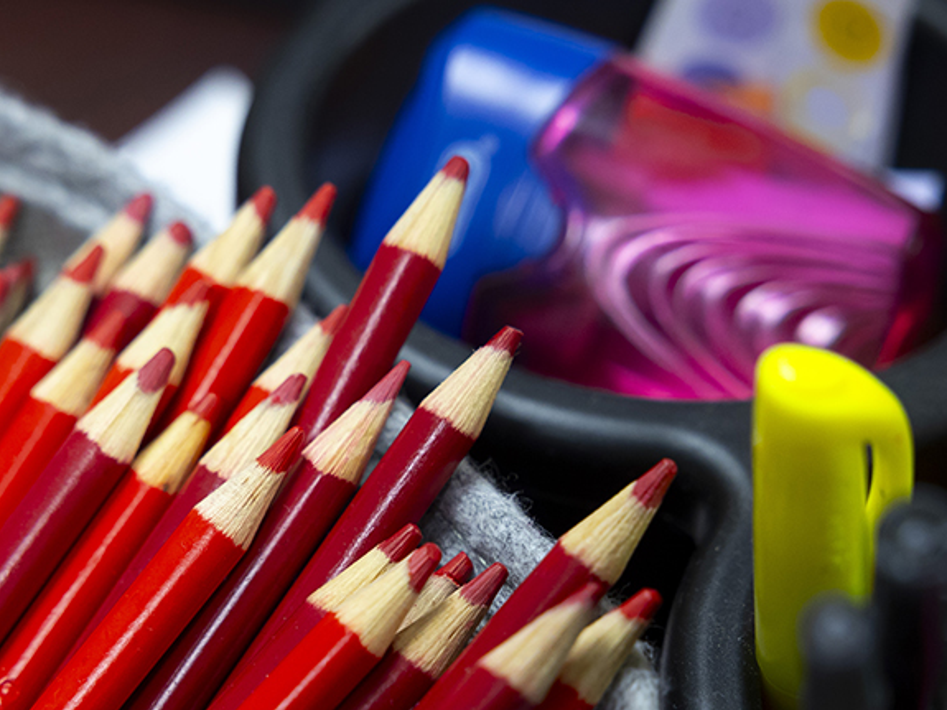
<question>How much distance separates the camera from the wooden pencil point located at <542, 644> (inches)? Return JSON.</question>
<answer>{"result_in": 7.2}</answer>
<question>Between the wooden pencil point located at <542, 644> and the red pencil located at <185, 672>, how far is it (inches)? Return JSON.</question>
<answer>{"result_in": 1.9}</answer>
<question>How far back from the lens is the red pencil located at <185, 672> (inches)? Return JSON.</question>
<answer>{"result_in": 8.2}</answer>
